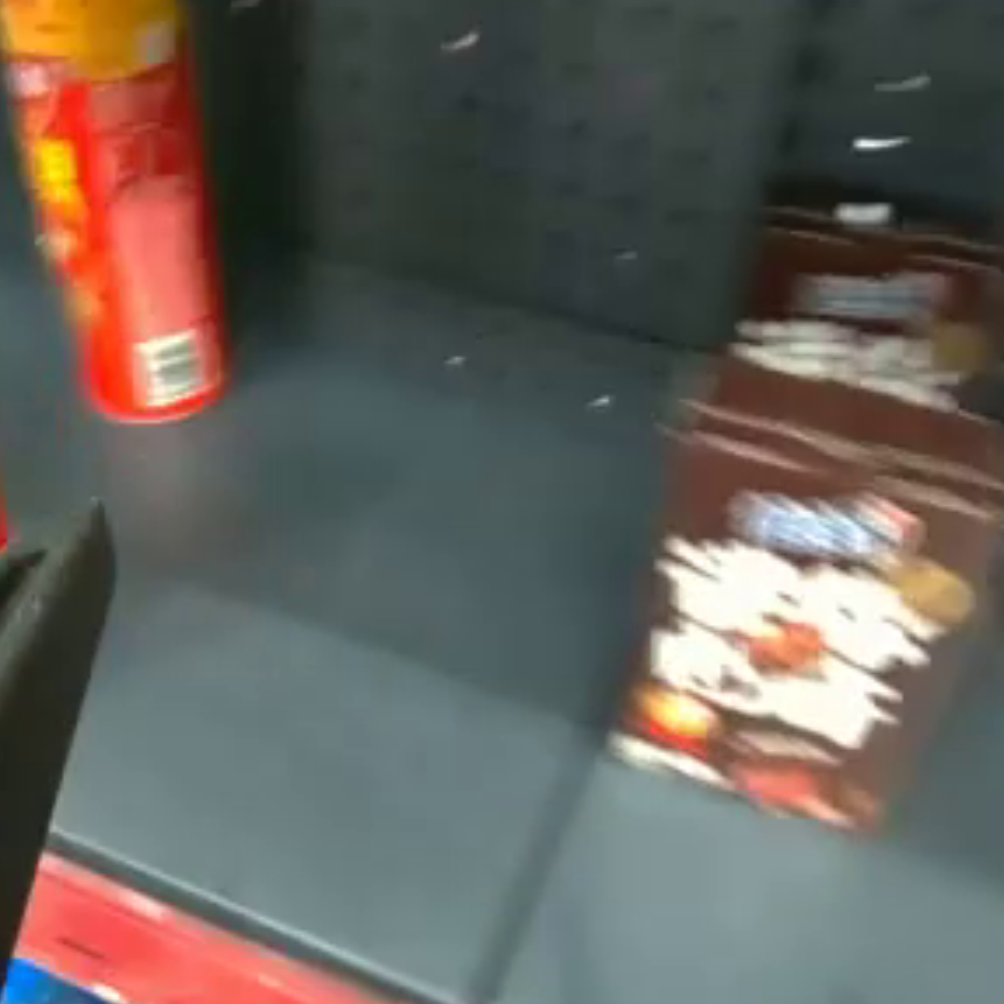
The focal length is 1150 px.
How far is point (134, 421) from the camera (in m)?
0.518
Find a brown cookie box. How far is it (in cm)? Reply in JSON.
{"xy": [844, 491], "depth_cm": 34.3}
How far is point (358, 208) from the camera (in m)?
0.560
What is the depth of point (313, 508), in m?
0.486
